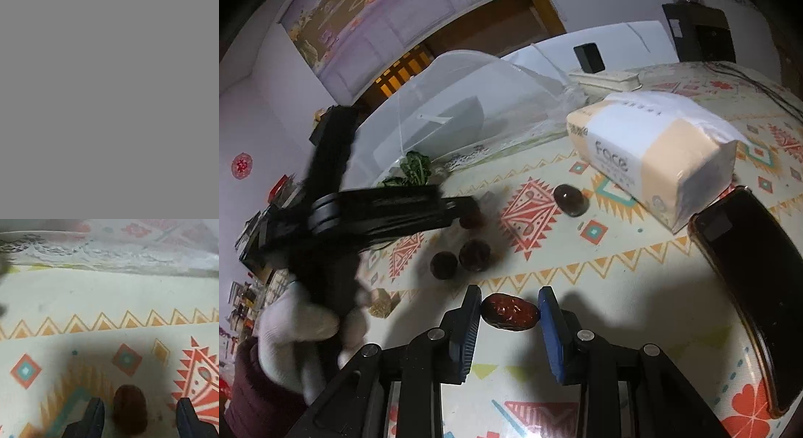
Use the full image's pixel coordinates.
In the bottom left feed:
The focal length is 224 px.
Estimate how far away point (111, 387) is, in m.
0.144
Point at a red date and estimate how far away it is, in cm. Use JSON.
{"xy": [130, 413], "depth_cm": 12.2}
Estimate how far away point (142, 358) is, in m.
0.159
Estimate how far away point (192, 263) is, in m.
0.199
